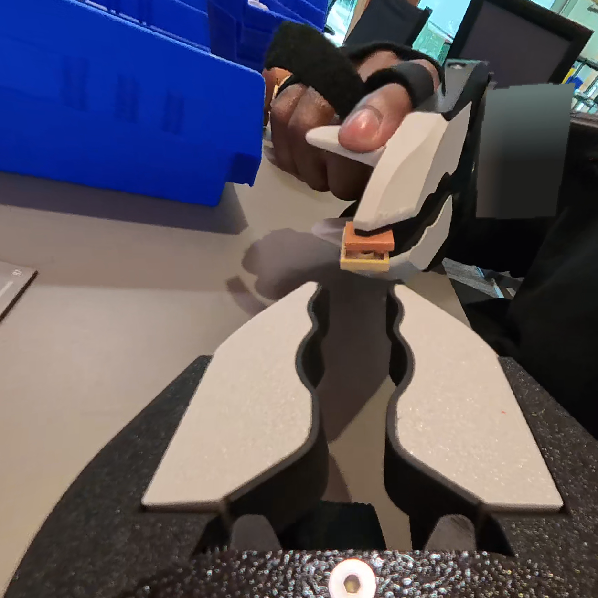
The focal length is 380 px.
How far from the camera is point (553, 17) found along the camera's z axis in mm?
657

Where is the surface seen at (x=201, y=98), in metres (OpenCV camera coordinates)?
(-0.051, -0.114, 0.242)

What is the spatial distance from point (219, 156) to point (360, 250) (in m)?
0.179

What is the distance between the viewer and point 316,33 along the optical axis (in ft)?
0.577

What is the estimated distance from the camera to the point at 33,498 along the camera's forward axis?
0.473 feet

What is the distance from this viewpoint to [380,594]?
4.5 cm

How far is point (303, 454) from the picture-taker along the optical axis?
0.068m

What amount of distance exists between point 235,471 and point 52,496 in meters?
0.115

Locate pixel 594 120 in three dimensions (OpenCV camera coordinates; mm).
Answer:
(149, -89, 176)

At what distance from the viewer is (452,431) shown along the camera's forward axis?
0.069m

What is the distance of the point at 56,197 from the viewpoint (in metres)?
0.259

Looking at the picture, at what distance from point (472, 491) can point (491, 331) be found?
0.295 m

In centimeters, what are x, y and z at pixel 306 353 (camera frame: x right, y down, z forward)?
(0.3, 1.4, 9.6)

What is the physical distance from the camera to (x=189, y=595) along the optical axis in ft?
0.158

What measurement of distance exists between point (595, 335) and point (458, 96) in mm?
175

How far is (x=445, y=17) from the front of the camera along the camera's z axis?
338.6cm
